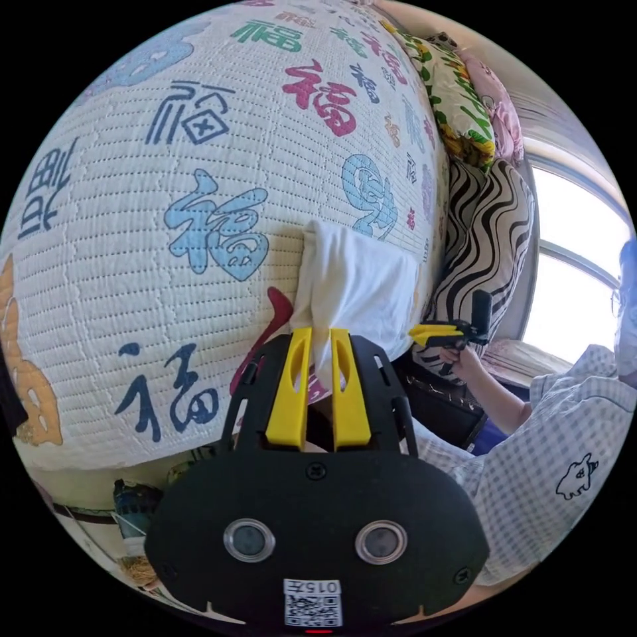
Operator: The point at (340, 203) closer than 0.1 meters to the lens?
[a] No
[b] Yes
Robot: a
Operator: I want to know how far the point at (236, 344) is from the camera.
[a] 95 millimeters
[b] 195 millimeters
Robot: b
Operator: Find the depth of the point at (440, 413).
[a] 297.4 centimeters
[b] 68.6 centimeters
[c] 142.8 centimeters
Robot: b
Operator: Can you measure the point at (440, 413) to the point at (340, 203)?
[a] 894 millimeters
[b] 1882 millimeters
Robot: a
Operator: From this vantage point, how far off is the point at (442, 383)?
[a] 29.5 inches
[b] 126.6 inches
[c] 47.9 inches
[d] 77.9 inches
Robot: a
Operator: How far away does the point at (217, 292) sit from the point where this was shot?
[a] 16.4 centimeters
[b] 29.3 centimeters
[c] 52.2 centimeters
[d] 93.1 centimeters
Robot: a
